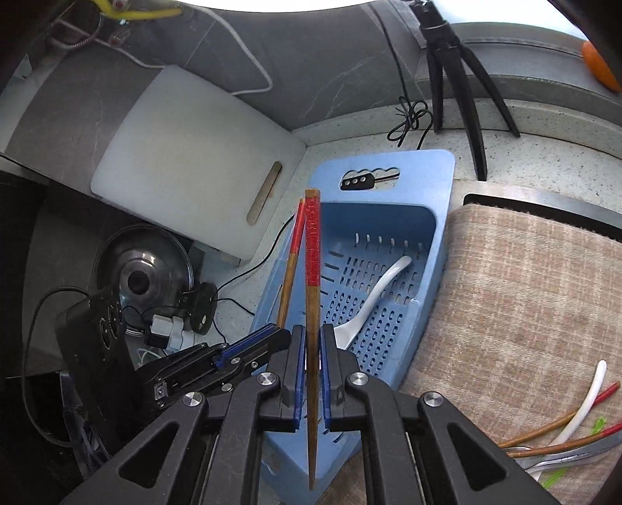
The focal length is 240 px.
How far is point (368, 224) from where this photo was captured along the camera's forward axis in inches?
10.14

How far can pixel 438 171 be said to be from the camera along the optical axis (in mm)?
172

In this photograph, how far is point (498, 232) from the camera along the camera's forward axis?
16.3cm

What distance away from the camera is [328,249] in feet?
1.045

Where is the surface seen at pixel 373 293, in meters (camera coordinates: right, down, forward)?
(0.065, 0.025, 0.252)

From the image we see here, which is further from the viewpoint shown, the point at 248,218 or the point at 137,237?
the point at 137,237

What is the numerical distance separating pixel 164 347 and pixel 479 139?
73.5cm

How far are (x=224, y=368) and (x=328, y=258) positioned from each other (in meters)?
0.210

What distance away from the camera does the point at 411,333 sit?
0.151 m

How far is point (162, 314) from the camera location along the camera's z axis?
0.528 m

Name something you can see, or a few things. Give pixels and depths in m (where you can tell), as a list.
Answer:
- black tripod (459, 78)
- beige checked cloth (525, 295)
- white plastic cutting board (194, 155): 0.345 m

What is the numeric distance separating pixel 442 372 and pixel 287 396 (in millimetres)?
156

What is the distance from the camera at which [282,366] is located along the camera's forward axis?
91mm

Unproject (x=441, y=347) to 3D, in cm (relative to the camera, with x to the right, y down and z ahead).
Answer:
(10.9, 6.5, 17.6)

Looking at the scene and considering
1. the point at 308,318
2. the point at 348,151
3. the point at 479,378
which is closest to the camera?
the point at 308,318

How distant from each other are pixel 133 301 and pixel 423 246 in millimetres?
626

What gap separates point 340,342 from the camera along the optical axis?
10.27 inches

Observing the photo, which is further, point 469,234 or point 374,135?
point 374,135
